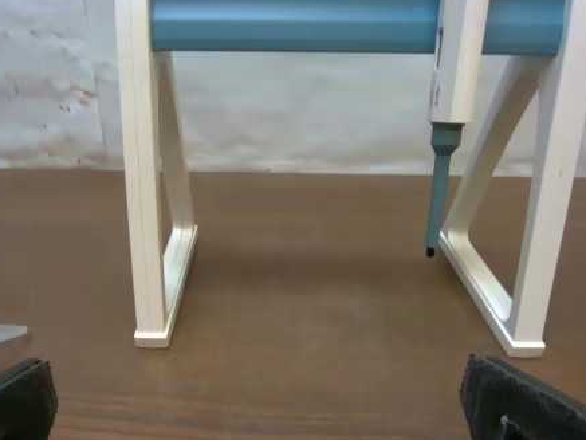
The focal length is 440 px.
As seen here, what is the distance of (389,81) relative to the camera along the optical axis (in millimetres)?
591

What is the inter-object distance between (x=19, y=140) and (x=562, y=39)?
634 mm

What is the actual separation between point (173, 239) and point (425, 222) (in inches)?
11.49

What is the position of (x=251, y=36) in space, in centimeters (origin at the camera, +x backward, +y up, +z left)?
(-28.1, 11.7, 2.7)

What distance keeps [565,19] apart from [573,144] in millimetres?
79

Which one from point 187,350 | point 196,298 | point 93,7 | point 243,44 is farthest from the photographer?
point 93,7

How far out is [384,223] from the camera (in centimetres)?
52.2

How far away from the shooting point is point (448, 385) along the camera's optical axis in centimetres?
32.0

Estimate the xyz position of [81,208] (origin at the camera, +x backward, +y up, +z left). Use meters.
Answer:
(-0.518, 0.014, 0.259)

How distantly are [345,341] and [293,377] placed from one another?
58 mm

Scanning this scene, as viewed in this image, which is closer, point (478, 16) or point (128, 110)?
point (478, 16)

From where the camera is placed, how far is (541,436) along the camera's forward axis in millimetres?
77

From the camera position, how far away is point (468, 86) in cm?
25.9

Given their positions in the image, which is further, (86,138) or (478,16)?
(86,138)

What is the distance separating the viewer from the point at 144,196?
300 millimetres

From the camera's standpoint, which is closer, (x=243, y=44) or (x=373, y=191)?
(x=243, y=44)

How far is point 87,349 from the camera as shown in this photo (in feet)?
1.07

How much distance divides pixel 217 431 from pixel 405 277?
0.23 metres

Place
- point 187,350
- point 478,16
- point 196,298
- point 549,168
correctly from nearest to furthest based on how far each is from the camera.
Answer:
point 478,16, point 549,168, point 187,350, point 196,298

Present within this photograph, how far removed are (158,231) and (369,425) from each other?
195mm

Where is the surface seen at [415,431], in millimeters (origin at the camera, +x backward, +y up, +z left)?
(-286, -136, -78)

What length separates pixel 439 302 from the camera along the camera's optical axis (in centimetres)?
40.2

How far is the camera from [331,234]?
0.50 m
